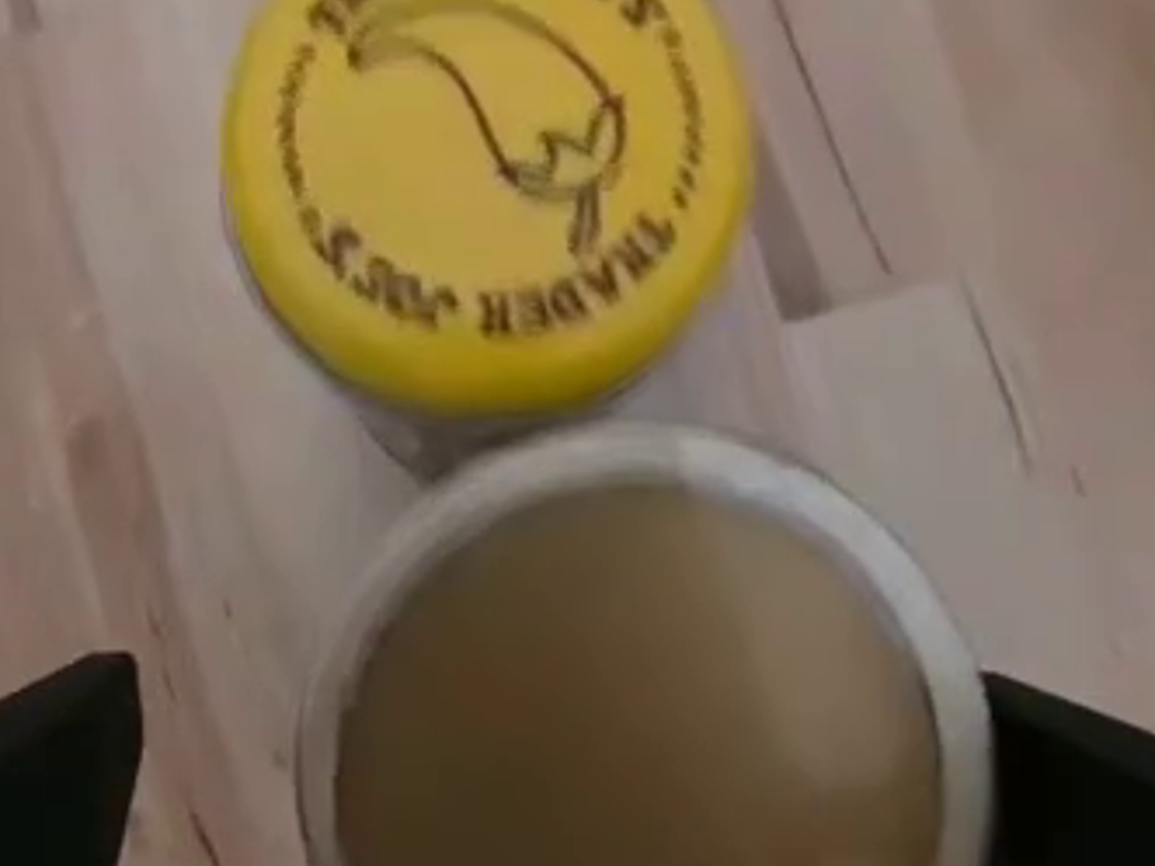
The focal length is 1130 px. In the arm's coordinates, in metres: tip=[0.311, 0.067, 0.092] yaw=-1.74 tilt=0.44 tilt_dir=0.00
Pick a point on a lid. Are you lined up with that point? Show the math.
Lid: pixel (485, 113)
Where the gripper would land: (548, 711)
Error right in the image ≈ -0.005 m
Error up in the image ≈ 0.053 m
Image right, in the arm's axes = (cos(yaw), sin(yaw)) = (cos(-1.74), sin(-1.74)) = (-0.168, -0.986)
Image up, in the arm's axes = (-sin(yaw), cos(yaw)) = (0.986, -0.168)
Move = error right * image right + error up * image up = -0.005 * (-0.168, -0.986) + 0.053 * (0.986, -0.168) = (0.053, -0.004) m
Goal = tip + move = (0.311, 0.067) + (0.053, -0.004) = (0.364, 0.063) m
Distance to move = sqrt(0.053^2 + (-0.004)^2) = 0.053 m
Lined up (within 0.02 m)? 0.053 >= 0.02, so no
